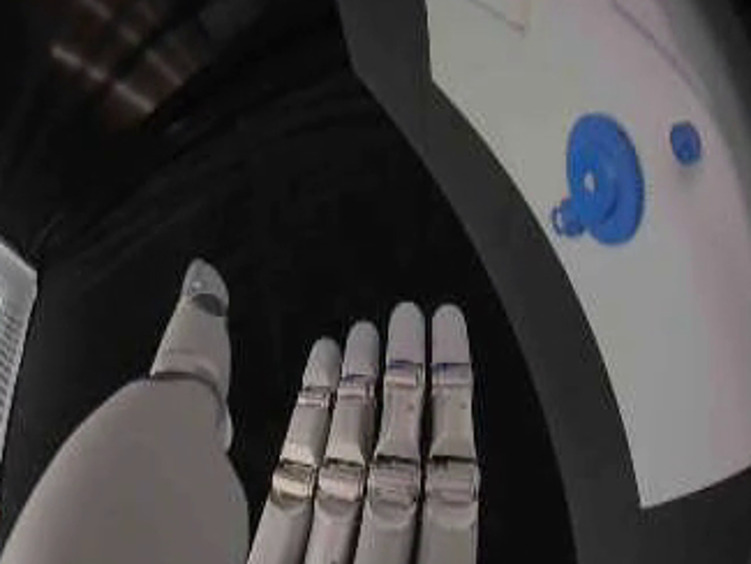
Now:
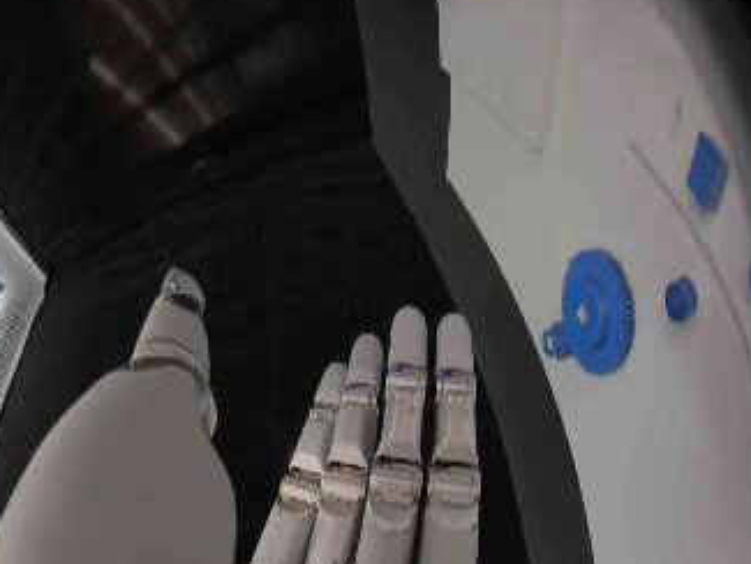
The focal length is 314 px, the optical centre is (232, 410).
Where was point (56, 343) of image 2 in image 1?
[55, 335]
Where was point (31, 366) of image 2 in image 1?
[33, 363]
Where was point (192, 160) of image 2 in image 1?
[167, 124]
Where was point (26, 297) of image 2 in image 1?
[19, 295]
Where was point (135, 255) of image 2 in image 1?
[122, 230]
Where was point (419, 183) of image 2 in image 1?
[403, 94]
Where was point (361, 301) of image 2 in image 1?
[356, 235]
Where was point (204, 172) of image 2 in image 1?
[182, 133]
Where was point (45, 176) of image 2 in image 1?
[21, 172]
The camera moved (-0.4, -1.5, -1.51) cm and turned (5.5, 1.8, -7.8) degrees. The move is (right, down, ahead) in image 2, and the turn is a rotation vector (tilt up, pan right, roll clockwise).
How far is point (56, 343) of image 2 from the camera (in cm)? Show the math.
Match in image 1: (55, 335)
Lens distortion: too large to triangulate
Depth ≈ 135.1 cm
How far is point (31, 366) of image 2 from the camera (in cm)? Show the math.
Match in image 1: (33, 363)
Lens distortion: too large to triangulate
Depth ≈ 140.9 cm
